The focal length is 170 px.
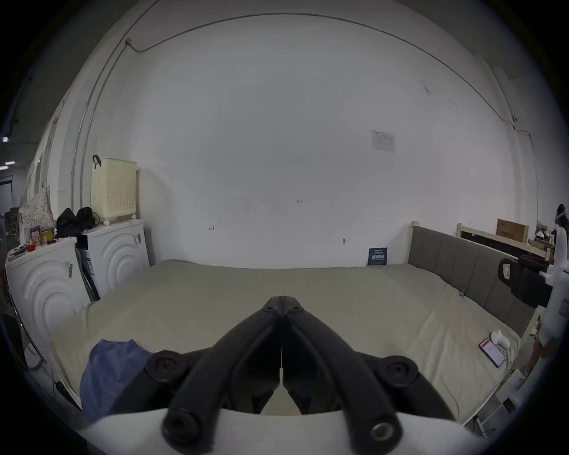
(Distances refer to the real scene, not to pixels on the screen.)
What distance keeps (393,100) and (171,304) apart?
2080 mm

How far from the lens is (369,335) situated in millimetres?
477

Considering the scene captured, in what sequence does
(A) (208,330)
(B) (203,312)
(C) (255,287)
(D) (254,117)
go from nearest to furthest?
(A) (208,330) → (B) (203,312) → (C) (255,287) → (D) (254,117)

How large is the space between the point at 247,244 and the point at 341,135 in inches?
40.77

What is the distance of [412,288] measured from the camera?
72.2 centimetres

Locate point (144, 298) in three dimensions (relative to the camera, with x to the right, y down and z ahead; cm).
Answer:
(-70.1, 35.3, 59.8)

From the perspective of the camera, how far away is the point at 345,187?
3.638ft

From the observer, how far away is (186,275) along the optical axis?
930 millimetres

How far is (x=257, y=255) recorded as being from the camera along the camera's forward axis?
46.63 inches

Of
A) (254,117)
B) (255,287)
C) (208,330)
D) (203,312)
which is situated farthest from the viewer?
(254,117)

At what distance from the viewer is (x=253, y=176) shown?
1.098m

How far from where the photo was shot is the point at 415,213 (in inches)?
44.64

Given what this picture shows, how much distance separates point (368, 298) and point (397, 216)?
77.8 centimetres

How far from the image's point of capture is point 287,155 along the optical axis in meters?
1.075

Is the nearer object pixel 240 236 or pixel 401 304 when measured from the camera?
pixel 401 304

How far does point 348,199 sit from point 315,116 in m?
0.651

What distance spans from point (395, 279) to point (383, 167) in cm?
81.3

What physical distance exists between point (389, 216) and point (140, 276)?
6.017ft

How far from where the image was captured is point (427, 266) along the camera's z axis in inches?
34.03

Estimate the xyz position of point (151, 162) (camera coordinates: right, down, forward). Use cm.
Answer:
(-114.1, -56.6, 106.8)

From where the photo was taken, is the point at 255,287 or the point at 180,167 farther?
the point at 180,167

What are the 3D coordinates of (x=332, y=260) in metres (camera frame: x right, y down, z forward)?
(0.347, 0.235, 1.193)

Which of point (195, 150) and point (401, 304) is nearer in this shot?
point (401, 304)
